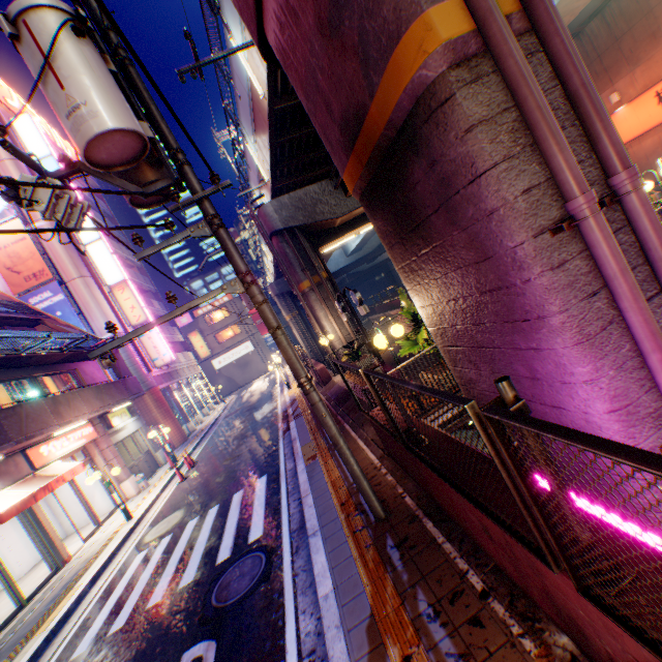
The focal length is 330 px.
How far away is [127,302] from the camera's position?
24.7m

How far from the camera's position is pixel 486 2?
9.34ft

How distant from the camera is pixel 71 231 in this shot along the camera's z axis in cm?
334

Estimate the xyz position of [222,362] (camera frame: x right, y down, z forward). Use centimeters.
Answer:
(-1570, 458, 4806)

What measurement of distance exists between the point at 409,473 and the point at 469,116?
195 inches

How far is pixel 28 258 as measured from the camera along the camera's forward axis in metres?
21.4

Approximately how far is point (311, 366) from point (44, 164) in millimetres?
25424

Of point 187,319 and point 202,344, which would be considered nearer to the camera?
point 202,344

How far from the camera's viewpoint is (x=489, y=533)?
303cm

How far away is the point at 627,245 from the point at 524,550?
3159mm

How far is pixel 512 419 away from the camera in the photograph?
1.55m

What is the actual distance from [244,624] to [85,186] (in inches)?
1738

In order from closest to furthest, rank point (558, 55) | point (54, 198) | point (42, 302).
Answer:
point (558, 55)
point (54, 198)
point (42, 302)

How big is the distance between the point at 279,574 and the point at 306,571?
0.60 metres

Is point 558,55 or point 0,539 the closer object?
point 558,55

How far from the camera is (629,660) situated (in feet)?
6.05

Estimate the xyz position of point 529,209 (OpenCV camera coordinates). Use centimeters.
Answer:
(195, -120, 326)

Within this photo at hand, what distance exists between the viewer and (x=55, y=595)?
9062 millimetres

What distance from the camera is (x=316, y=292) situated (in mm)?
16688

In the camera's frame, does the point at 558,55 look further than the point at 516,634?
Yes

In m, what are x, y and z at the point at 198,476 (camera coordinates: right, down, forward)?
(-5.57, 6.10, 13.88)

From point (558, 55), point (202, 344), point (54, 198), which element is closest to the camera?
point (558, 55)

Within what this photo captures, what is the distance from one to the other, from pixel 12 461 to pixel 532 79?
51.8 feet
